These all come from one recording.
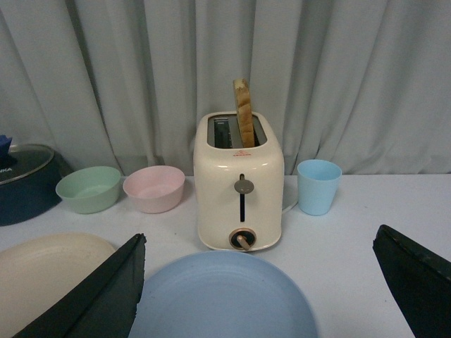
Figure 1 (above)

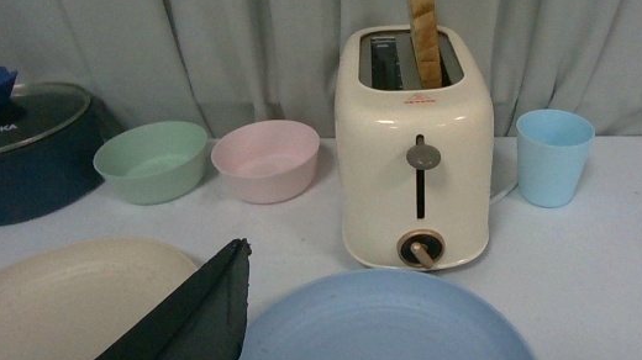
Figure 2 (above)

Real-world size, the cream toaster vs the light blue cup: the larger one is the cream toaster.
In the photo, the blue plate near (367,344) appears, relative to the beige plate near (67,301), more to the right.
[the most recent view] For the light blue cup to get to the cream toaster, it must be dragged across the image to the left.
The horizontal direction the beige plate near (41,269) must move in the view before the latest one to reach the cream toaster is right.
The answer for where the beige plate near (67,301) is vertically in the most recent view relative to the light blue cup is down.
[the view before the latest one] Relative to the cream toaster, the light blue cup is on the right in the image.
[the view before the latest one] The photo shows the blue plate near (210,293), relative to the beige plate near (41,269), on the right.
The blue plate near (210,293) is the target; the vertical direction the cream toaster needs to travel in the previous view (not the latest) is down.
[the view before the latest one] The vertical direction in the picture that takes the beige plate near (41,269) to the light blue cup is up.
